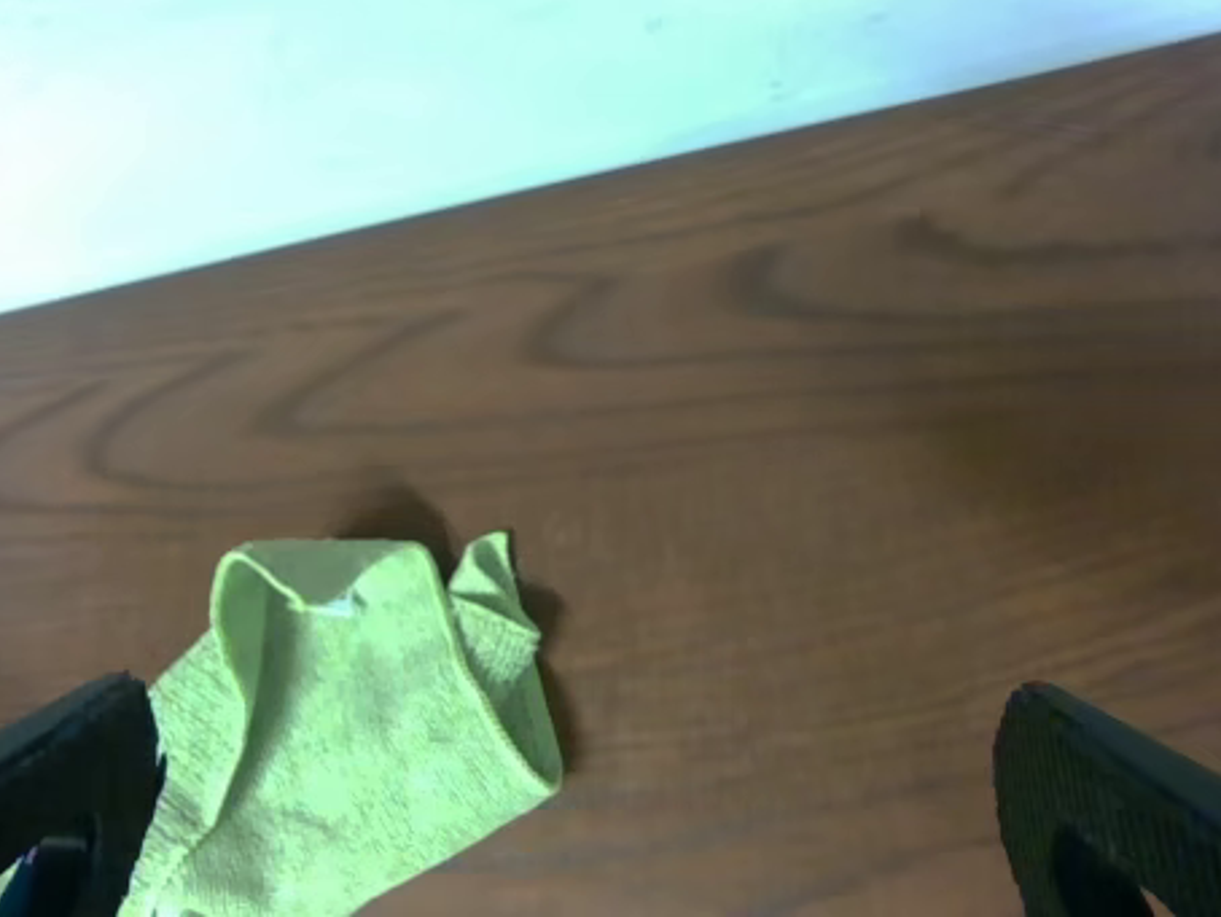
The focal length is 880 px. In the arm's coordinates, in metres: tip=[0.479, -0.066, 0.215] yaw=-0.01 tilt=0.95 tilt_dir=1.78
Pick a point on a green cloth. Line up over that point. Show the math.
Green cloth: at (350, 700)
Where the gripper would land: (769, 846)
Error right in the picture ≈ -0.145 m
Error up in the picture ≈ 0.049 m
Picture right, in the arm's axes = (cos(yaw), sin(yaw)) = (cos(-0.01), sin(-0.01)) = (1.000, -0.010)
Picture up, in the arm's axes = (-sin(yaw), cos(yaw)) = (0.010, 1.000)
Move = error right × picture right + error up × picture up = -0.145 × (1.000, -0.010) + 0.049 × (0.010, 1.000) = (-0.145, 0.050) m
Goal = tip + move = (0.479, -0.066) + (-0.145, 0.050) = (0.334, -0.016) m
Length of the move = √((-0.145)² + 0.050²) = 0.153 m
Already lined up (within 0.02 m)? 0.153 ≥ 0.02, so no
